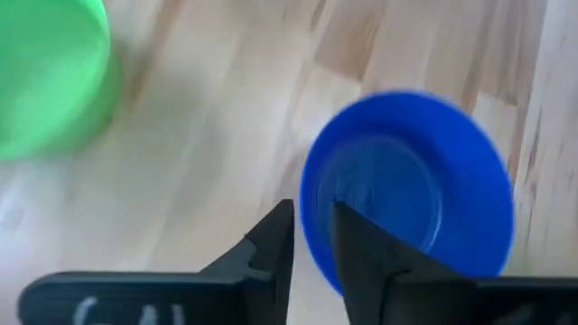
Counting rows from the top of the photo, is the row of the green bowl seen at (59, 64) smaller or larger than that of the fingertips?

The row number is smaller for the green bowl seen at (59, 64).

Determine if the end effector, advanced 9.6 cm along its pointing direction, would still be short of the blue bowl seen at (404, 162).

no

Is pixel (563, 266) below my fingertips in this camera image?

Yes.

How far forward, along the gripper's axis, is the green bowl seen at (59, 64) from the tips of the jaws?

Close to 3.2 in.

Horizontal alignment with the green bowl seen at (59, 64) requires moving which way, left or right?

That's left.

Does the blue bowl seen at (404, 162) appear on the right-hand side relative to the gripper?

yes

